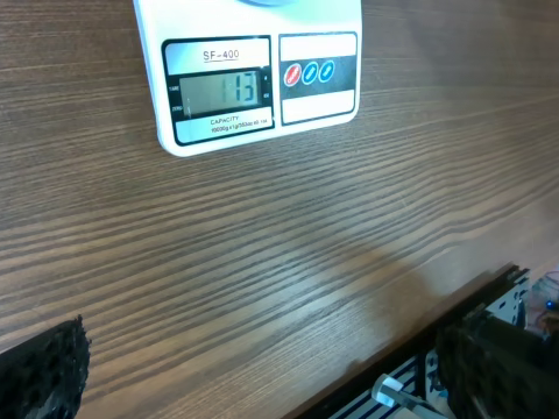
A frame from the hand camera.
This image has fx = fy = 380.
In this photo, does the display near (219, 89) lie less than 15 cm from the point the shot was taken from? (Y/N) N
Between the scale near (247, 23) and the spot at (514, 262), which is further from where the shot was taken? the spot at (514, 262)
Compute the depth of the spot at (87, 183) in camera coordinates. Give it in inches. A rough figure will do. 8 in
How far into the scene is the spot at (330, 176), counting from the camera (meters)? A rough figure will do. 0.30 m
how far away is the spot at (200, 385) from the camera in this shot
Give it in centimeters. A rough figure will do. 27 cm
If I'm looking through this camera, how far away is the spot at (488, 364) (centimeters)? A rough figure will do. 8 cm
